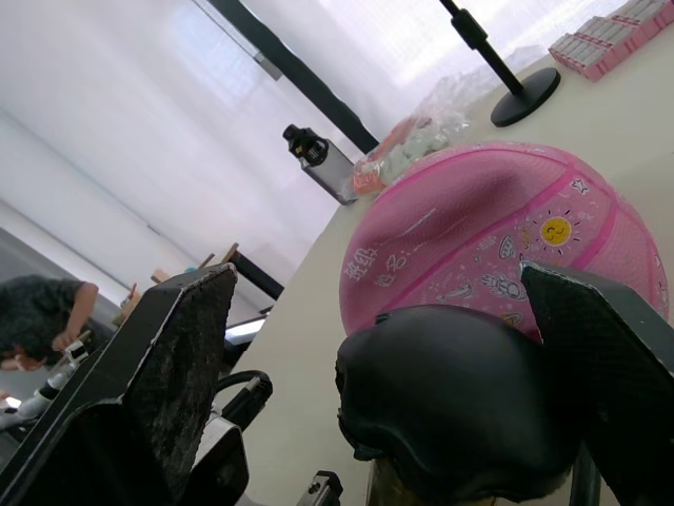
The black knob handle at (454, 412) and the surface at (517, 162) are 5.9 inches apart.
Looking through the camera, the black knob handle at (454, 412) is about 2.7 inches away.
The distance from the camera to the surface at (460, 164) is 8.1 inches.
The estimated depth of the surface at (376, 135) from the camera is 40.5 inches.
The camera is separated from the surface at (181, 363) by 2.8 inches.
